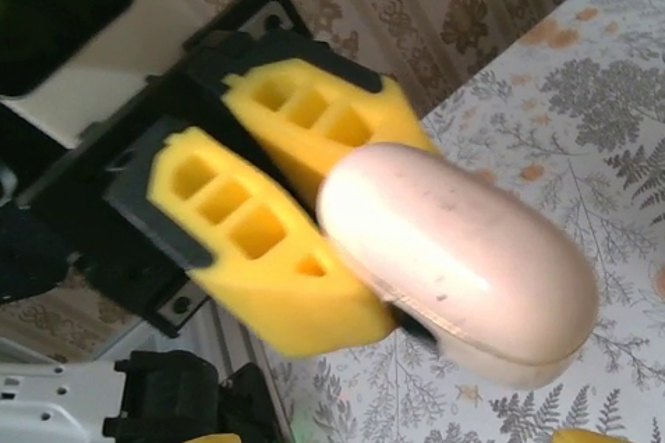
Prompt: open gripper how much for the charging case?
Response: Roughly 1.1 inches

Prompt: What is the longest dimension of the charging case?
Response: Roughly 2.1 inches

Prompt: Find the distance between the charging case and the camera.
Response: Roughly 3.5 inches

